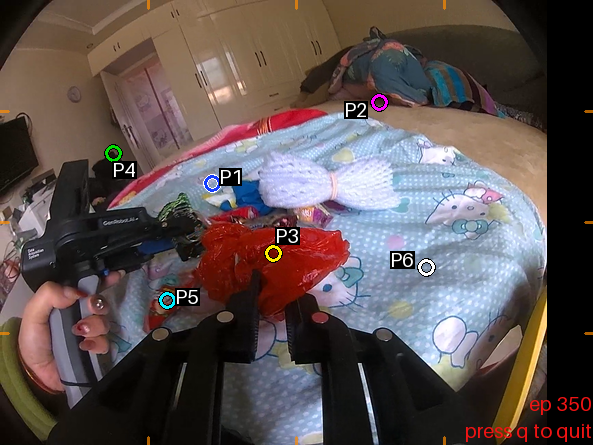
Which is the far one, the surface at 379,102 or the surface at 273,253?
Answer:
surface at 379,102
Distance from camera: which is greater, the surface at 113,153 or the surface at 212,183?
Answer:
surface at 113,153
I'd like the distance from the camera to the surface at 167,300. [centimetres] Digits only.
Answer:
14.5
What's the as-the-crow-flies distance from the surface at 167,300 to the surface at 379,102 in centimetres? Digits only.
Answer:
122.4
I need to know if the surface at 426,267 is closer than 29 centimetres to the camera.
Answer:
Yep.
